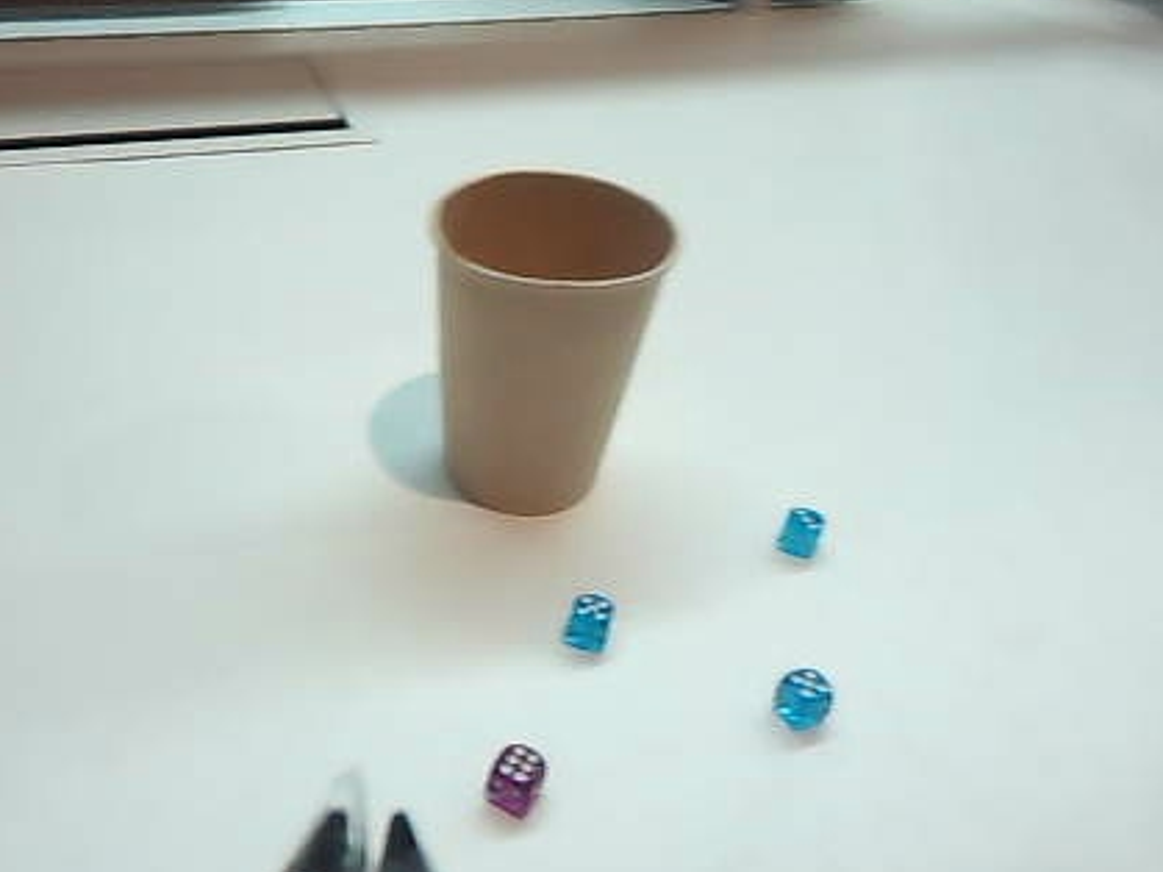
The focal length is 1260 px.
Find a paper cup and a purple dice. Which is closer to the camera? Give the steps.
Paper cup: pixel (545, 342), depth ≈ 36.2 cm
Purple dice: pixel (517, 781), depth ≈ 30.9 cm
Compare the depths: 30.9 < 36.2
Closer: purple dice
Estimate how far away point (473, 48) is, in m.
0.74
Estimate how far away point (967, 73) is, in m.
0.78
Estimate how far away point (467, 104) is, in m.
0.68
